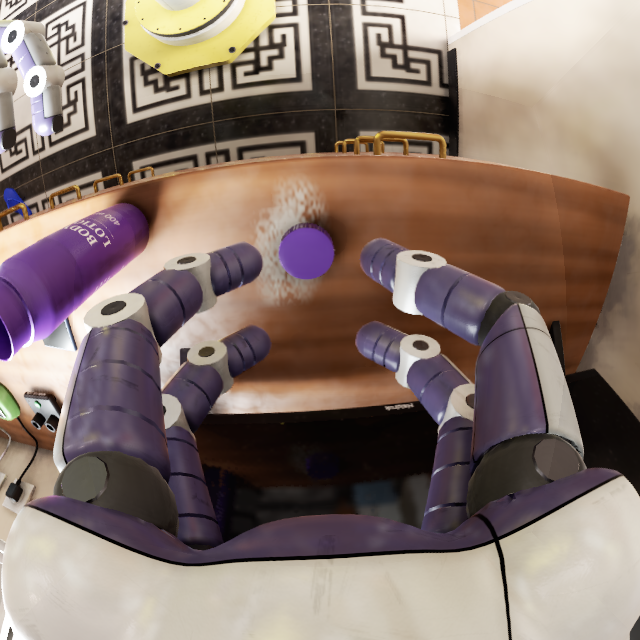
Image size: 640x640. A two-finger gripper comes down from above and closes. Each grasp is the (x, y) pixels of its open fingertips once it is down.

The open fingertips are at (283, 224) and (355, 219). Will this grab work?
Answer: No

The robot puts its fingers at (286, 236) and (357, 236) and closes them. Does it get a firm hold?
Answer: No

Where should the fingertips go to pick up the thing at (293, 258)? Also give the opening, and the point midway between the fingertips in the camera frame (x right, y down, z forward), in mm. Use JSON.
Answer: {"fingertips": [[269, 249], [343, 248]], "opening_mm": 74, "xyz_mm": [-14, -72, 310]}

